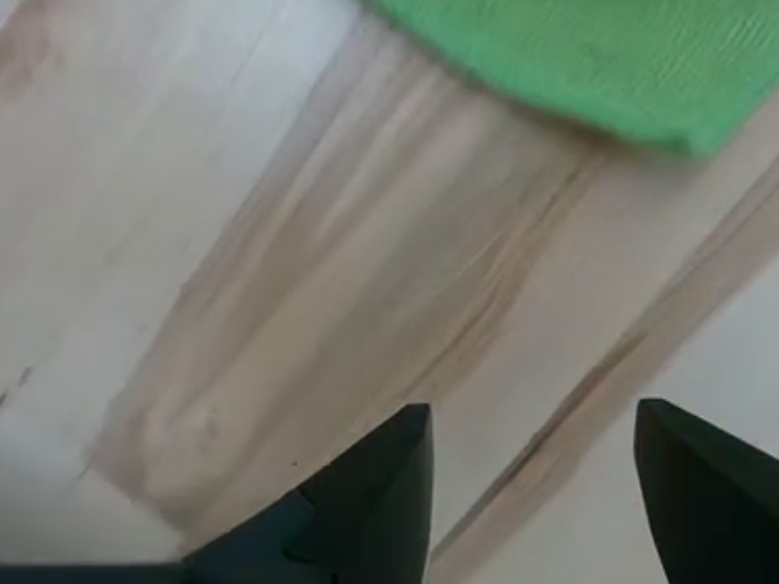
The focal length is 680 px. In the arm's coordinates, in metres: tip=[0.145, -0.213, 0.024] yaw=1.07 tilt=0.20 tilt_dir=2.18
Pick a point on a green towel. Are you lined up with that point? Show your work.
Green towel: pixel (640, 30)
Where the gripper would land: (501, 375)
Gap right in the picture ≈ 0.028 m
Gap up in the picture ≈ 0.071 m
Picture right, in the arm's axes = (cos(yaw), sin(yaw)) = (cos(1.07), sin(1.07)) = (0.480, 0.877)
Picture up, in the arm's axes = (-sin(yaw), cos(yaw)) = (-0.877, 0.480)
Move = gap right × picture right + gap up × picture up = 0.028 × (0.480, 0.877) + 0.071 × (-0.877, 0.480) = (-0.049, 0.059) m
Goal = tip + move = (0.145, -0.213) + (-0.049, 0.059) = (0.096, -0.154) m
Length of the move = √((-0.049)² + 0.059²) = 0.077 m
Lined up (within 0.02 m)? 0.077 ≥ 0.02, so no
